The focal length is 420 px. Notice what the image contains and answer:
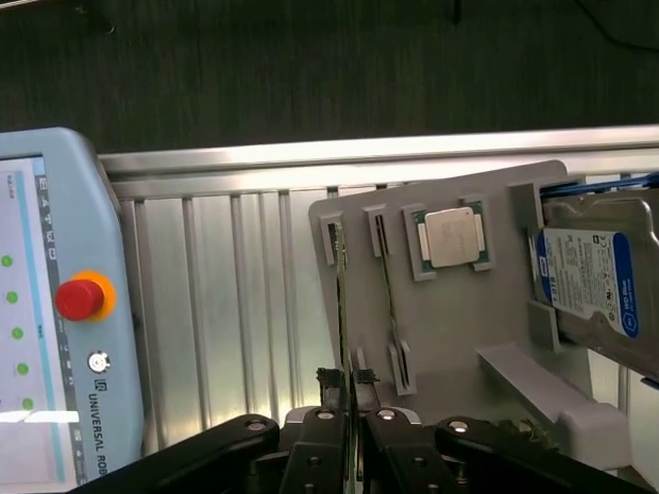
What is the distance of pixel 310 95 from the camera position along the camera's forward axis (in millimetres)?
1162

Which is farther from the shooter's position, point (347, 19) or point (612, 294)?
point (347, 19)

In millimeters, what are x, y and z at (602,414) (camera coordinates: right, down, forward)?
(136, 84, 205)

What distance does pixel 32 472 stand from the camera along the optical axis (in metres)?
0.324

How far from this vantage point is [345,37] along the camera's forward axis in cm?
115.8

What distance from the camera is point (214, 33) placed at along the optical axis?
3.810 ft

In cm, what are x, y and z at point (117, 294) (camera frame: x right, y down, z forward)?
(-15.5, 3.5, 30.3)

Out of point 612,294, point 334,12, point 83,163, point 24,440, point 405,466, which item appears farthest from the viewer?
point 334,12

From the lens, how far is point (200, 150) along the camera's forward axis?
33.9 cm

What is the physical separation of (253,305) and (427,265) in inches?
5.73

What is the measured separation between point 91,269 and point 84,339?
0.053 m

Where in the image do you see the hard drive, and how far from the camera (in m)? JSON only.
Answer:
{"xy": [596, 282], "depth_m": 0.246}

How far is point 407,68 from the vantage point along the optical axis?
115.9 centimetres

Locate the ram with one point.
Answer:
(341, 303)

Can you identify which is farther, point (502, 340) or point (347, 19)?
point (347, 19)

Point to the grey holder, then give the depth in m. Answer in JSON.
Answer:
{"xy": [458, 335], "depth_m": 0.336}

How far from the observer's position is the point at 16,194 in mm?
308

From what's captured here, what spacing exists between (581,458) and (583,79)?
4.131 feet

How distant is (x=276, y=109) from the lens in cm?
116.4

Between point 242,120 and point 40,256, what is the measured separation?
3.050 feet
